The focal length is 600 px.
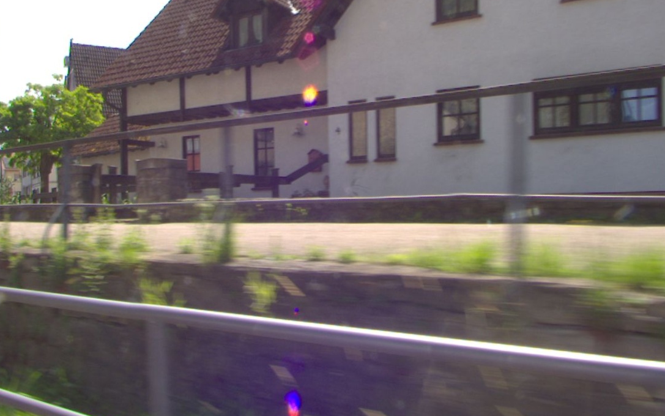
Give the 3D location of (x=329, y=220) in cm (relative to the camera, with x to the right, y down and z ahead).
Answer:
(-6, 18, 909)

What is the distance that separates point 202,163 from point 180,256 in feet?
46.6

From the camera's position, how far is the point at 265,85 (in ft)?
52.5

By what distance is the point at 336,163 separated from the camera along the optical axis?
1464cm

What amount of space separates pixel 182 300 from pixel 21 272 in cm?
207

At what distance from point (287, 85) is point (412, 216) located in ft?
26.8

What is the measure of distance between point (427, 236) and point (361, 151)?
8.55 meters

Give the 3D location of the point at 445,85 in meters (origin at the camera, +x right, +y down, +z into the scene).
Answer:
(2.47, -2.58, 13.40)

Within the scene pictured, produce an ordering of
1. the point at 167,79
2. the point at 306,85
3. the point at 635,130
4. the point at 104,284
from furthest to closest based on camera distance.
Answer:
the point at 167,79 → the point at 306,85 → the point at 635,130 → the point at 104,284

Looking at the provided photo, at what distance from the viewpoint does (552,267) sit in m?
3.15

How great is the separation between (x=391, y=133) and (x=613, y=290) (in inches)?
455

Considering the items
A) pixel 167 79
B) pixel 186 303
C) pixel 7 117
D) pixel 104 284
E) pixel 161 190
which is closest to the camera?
pixel 186 303

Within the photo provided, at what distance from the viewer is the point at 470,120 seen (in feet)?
43.8

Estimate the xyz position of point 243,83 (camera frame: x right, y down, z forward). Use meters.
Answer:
(-2.47, -3.29, 16.39)

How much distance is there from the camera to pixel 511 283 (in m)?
2.97

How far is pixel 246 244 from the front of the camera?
5.28 meters

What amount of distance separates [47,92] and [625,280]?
2667 centimetres

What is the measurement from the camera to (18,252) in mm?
5503

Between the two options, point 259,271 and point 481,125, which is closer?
point 259,271

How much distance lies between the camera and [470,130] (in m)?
14.9

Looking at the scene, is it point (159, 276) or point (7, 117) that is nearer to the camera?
point (159, 276)

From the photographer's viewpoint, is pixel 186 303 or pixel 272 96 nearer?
pixel 186 303

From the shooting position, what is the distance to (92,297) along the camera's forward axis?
15.0ft
